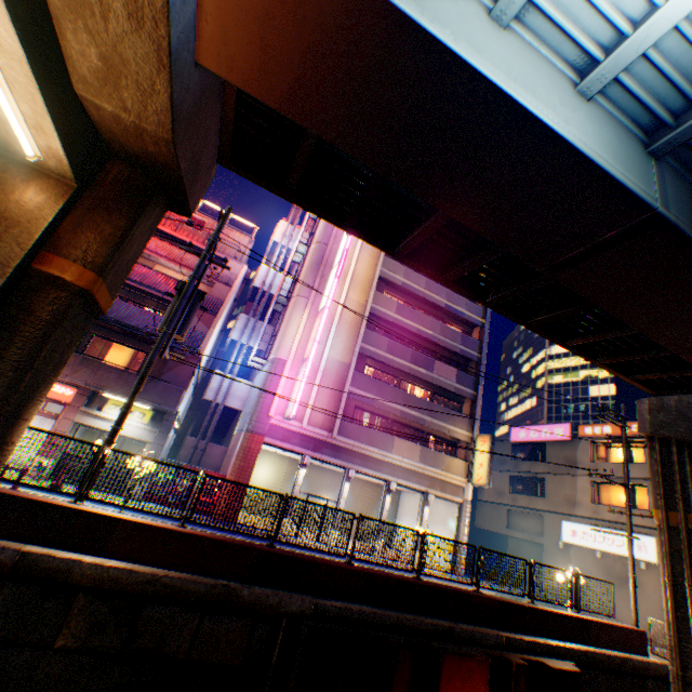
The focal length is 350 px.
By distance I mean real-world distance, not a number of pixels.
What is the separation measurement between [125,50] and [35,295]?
405cm

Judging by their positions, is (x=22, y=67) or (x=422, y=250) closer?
(x=22, y=67)

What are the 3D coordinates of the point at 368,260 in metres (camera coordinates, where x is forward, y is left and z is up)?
(25.50, -1.63, 6.34)

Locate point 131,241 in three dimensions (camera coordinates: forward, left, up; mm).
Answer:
(7012, 4349, 2114)

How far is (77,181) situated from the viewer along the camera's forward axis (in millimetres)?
6113

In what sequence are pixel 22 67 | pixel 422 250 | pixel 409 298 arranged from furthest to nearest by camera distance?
pixel 409 298
pixel 422 250
pixel 22 67

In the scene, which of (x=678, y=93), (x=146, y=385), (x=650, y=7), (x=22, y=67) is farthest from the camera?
(x=146, y=385)

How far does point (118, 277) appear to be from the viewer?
280 inches

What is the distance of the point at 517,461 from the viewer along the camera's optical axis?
32.5 m

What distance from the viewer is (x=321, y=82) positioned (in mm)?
5000

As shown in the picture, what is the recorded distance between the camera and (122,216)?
674 centimetres

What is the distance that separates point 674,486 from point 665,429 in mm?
1988

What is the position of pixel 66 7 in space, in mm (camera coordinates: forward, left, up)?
(4156, 3357, 4072)

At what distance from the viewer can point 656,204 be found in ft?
18.0

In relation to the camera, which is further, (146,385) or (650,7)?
(146,385)

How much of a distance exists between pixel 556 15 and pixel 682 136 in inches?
112

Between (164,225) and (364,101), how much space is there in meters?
26.2

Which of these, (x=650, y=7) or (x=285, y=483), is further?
(x=285, y=483)

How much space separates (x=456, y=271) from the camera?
10.2 meters

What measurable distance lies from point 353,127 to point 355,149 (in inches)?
15.1

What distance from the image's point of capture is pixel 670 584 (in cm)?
1155

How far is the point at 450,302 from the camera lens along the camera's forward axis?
90.2 feet

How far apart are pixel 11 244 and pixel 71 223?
3.38 feet
